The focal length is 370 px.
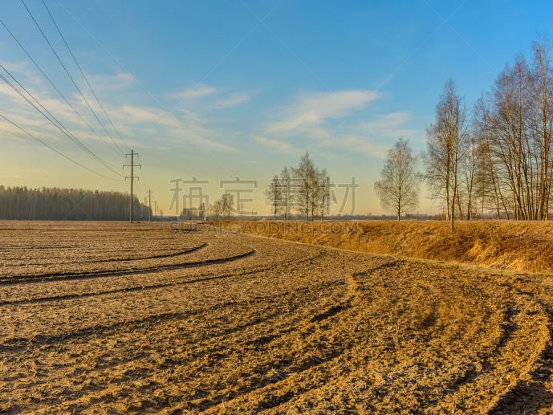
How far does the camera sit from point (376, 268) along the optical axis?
17.7 meters

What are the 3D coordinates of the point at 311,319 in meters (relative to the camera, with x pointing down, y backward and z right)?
(2.43, -8.13, 0.76)

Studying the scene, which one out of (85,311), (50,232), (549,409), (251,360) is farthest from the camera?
(50,232)

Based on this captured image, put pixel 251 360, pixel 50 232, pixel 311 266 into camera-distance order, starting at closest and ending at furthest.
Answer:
1. pixel 251 360
2. pixel 311 266
3. pixel 50 232

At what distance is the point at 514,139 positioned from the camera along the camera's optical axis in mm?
31391

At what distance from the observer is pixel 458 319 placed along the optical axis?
858 centimetres

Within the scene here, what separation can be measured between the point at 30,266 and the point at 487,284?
17677mm

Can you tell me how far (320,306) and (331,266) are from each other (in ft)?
29.7

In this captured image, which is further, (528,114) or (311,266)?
(528,114)

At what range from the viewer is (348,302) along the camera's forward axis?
10.00 metres

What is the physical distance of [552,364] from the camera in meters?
5.83

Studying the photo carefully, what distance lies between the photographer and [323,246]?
3210 centimetres

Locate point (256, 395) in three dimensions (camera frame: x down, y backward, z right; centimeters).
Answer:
(226, -446, -24)

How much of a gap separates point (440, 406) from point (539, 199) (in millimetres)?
32514

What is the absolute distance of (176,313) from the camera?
8.36m

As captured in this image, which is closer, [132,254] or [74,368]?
[74,368]

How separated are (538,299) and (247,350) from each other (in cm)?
909

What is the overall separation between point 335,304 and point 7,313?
7603 millimetres

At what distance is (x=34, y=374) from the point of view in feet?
16.0

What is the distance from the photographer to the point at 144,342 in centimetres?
633

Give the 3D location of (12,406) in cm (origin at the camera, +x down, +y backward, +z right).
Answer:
(220, -400, -291)

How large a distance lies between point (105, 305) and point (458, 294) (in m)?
10.1

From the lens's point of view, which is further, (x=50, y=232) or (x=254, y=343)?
(x=50, y=232)
